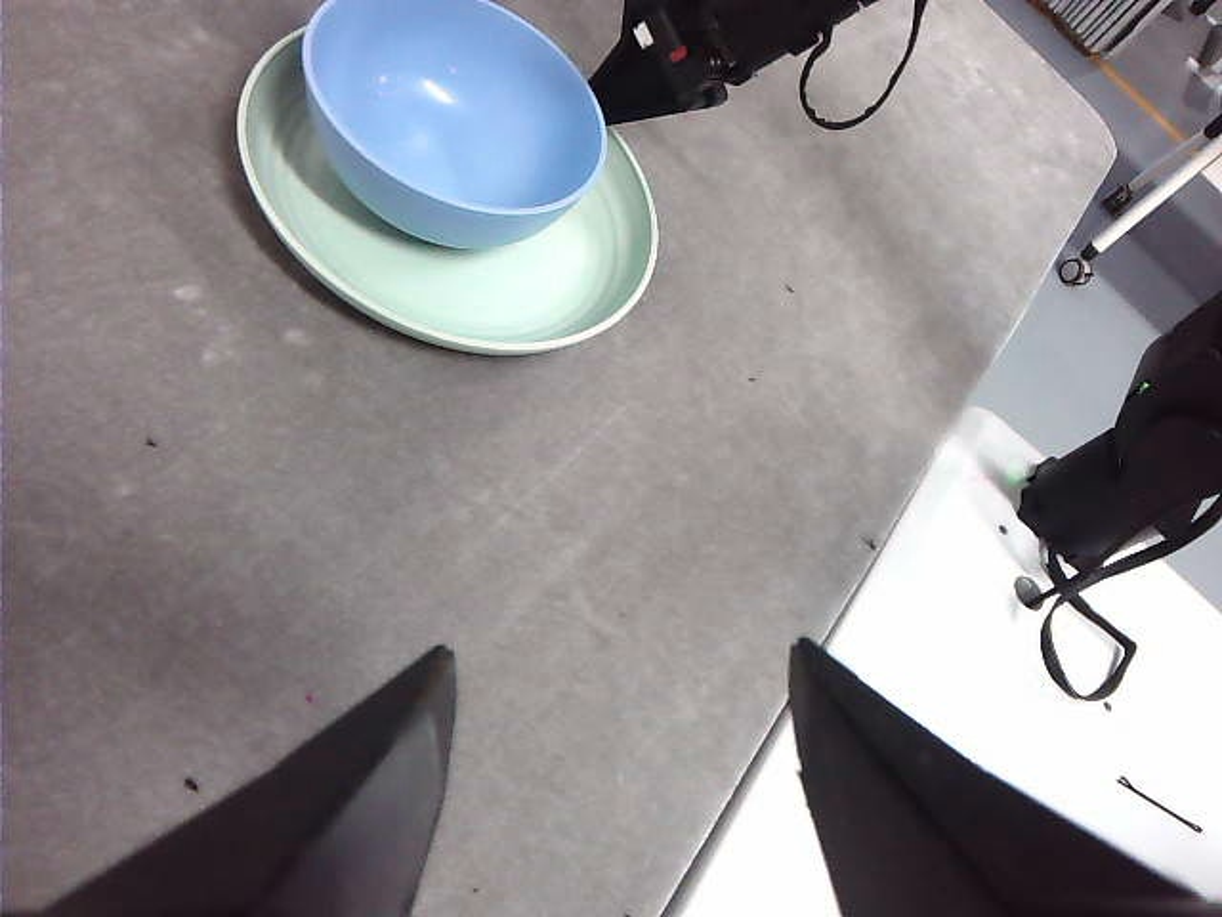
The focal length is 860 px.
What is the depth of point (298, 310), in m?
0.368
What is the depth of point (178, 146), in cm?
38.0
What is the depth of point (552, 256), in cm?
44.1
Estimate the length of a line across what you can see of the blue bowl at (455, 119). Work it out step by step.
Real size ≈ 13.3 cm
Edge pixels: (314, 124), (602, 124)
Size in pixels = 602 - 314 = 288 px
